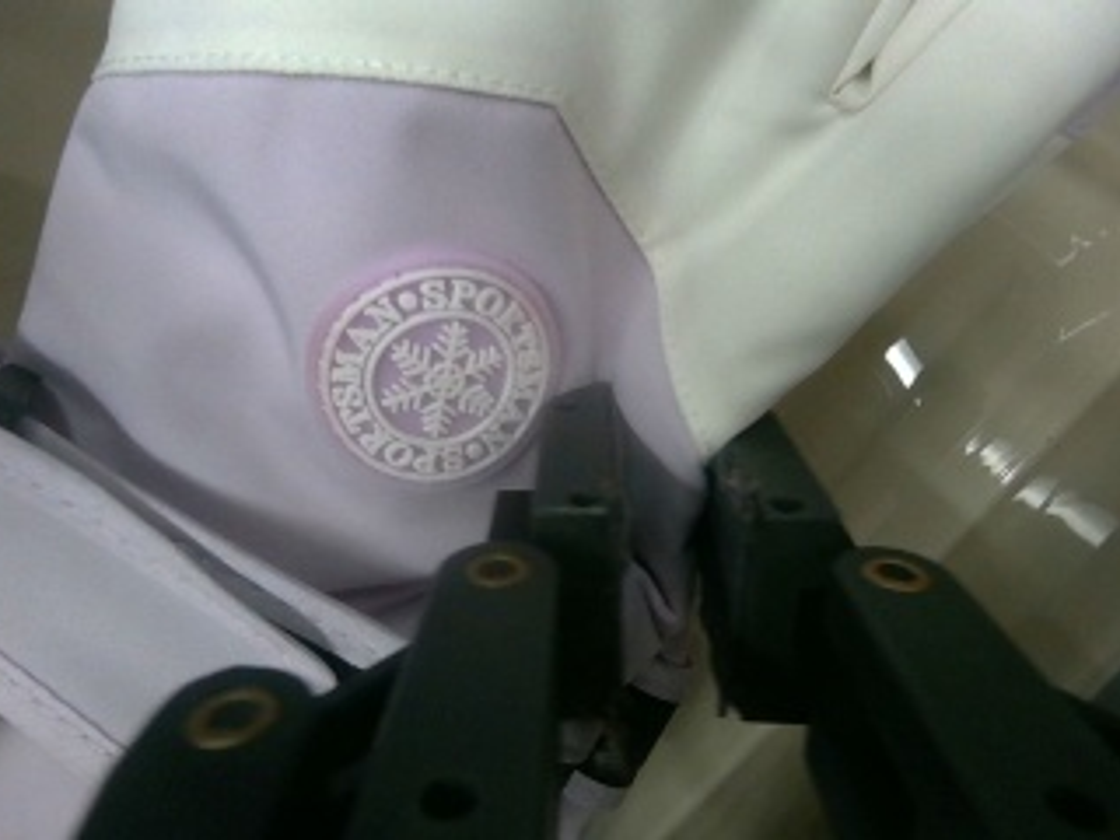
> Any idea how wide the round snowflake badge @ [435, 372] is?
0.9 in
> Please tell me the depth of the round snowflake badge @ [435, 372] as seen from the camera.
3.1 in
